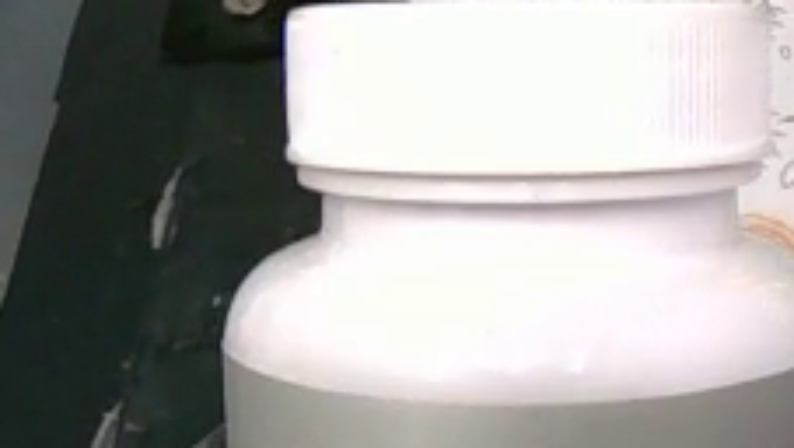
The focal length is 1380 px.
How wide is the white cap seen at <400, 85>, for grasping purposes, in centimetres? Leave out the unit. 1.2
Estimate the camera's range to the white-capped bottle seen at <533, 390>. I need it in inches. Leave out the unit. 3.6
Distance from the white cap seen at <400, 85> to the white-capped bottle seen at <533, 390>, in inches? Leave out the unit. 0.9
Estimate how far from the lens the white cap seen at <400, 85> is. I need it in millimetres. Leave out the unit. 95
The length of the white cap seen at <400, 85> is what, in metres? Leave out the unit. 0.036
